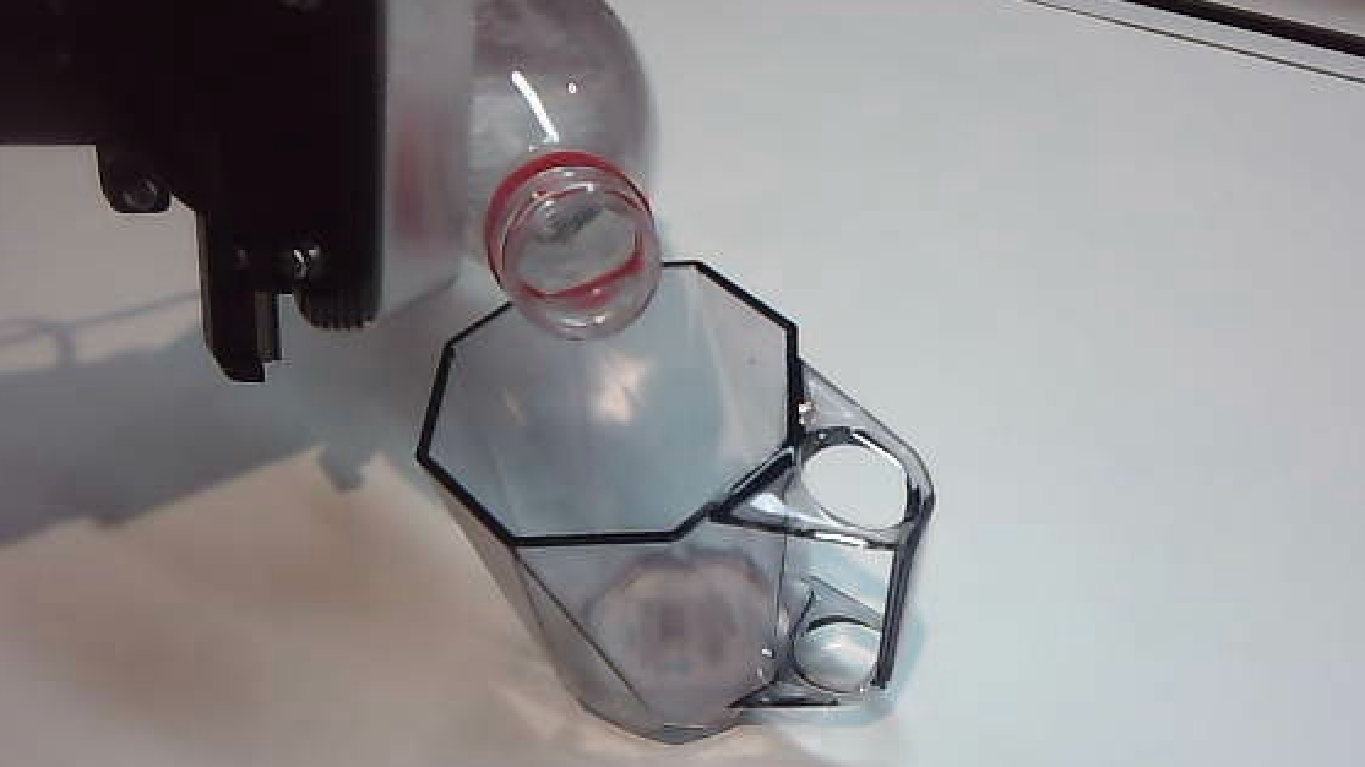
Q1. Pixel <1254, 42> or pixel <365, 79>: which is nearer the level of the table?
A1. Pixel <1254, 42>.

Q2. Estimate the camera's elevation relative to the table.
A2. About 10 inches.

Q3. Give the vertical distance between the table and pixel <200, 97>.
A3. About 6 inches.

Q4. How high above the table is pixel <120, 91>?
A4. About 6 inches.

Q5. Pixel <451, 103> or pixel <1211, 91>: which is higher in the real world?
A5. Pixel <451, 103>.

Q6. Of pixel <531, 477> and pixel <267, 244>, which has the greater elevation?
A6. Pixel <267, 244>.

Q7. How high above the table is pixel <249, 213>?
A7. About 5 inches.

